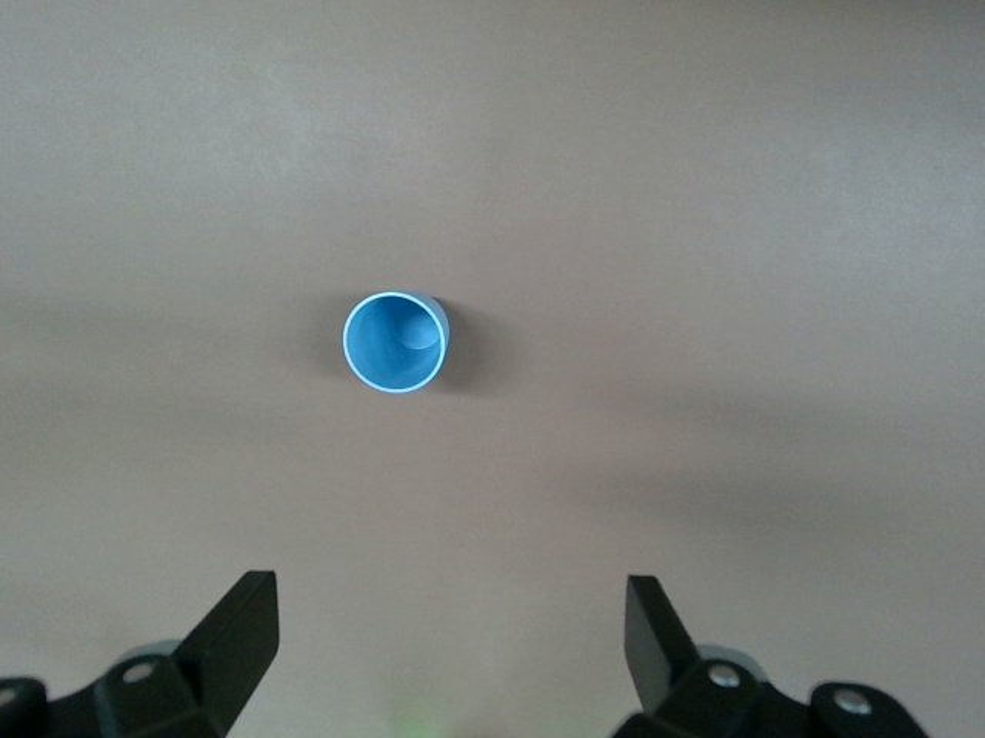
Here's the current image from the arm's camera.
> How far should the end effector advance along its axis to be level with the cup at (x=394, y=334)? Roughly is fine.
16in
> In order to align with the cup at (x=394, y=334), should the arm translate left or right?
Left
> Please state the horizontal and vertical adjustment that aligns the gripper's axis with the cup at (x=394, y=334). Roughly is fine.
3in left, 2in up
